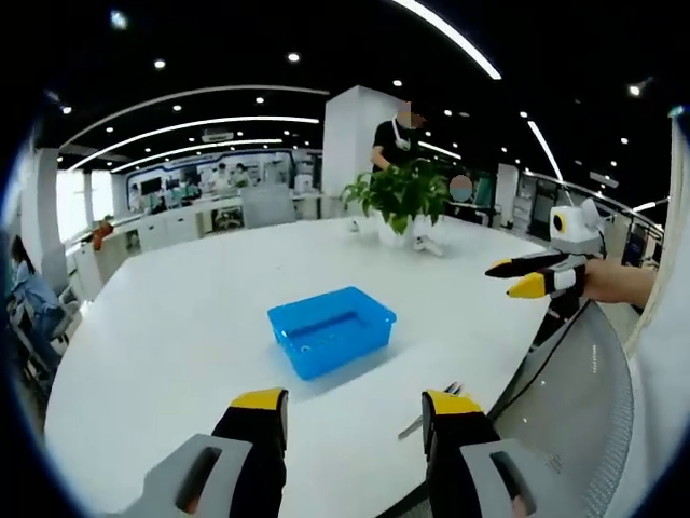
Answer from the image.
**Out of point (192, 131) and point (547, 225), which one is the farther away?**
I think point (547, 225).

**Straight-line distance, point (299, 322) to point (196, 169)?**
5.37 metres or so.

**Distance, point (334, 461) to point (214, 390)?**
Just about 0.19 metres.

